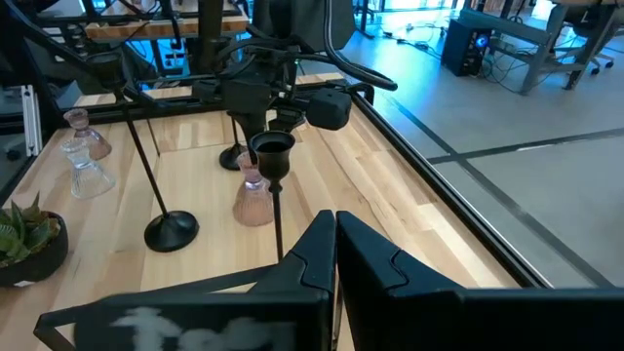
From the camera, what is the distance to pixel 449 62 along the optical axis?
3.72 meters

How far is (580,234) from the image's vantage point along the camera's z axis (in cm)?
178.3

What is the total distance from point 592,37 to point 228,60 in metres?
4.25

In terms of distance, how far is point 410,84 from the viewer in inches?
136.35

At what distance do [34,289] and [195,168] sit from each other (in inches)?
10.51

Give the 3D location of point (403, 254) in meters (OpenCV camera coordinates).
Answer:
(0.023, 0.018, 0.074)

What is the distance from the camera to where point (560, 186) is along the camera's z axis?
2.12 m

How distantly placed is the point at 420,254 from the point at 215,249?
0.938 feet

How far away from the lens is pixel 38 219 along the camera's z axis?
38.6 centimetres

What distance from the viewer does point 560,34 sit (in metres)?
3.09

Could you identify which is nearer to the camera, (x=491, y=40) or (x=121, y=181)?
(x=121, y=181)

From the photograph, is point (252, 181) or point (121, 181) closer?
point (252, 181)

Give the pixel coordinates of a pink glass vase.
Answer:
(254, 199)

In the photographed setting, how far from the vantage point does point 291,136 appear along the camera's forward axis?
226 mm

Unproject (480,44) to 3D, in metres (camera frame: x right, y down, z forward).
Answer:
(1.909, -1.444, 3.477)

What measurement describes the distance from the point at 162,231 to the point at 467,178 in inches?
85.99

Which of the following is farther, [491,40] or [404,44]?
[404,44]

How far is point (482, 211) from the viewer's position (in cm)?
192.1
